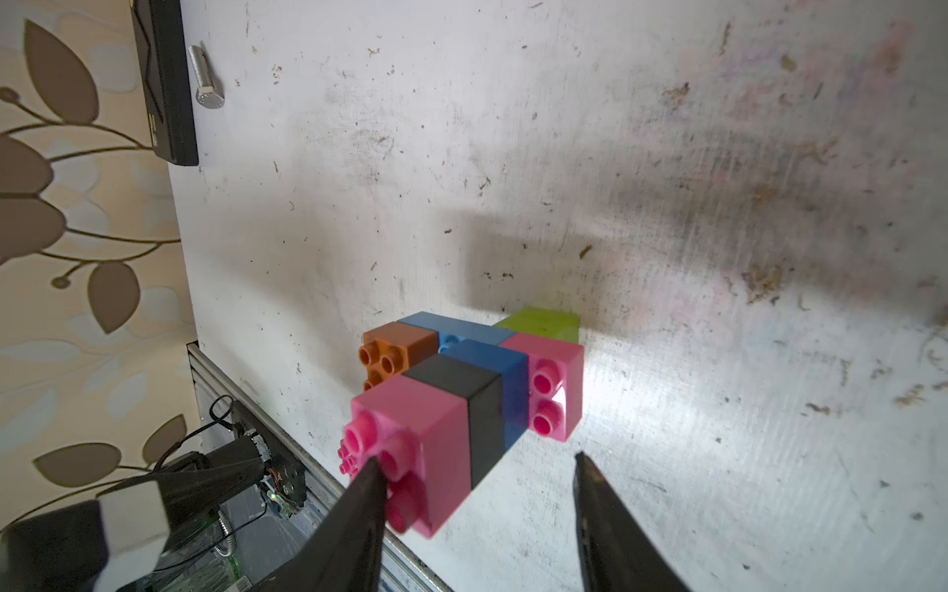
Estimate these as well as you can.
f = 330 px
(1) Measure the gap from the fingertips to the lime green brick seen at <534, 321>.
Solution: roughly 9.1 cm
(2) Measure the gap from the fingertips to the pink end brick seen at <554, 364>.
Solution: roughly 5.2 cm
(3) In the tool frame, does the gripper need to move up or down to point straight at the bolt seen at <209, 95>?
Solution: up
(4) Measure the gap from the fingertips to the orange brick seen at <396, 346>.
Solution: roughly 7.5 cm
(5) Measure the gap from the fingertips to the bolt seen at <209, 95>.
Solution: roughly 44.7 cm
